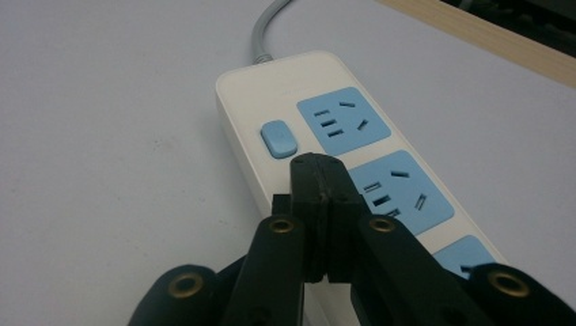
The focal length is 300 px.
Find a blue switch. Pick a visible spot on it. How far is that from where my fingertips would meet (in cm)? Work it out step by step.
Where the fingertips would meet: at (310, 179), depth ≈ 11.2 cm
Blue switch: at (276, 133), depth ≈ 12.5 cm
Forward = object depth − fingertip depth = 12.5 − 11.2 = 1.3 cm
Right of the fingertips ≈ -1.3 cm
Down from the fingertips ≈ -1.9 cm
Straight-line distance = √(forward² + right² + down²) = √(1.3² + (-1.3)² + (-1.9)²) = 2.6 cm
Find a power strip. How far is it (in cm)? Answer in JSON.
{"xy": [296, 106], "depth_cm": 13.7}
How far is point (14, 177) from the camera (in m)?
0.138
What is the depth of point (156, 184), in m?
0.142
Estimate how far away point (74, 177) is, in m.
0.140
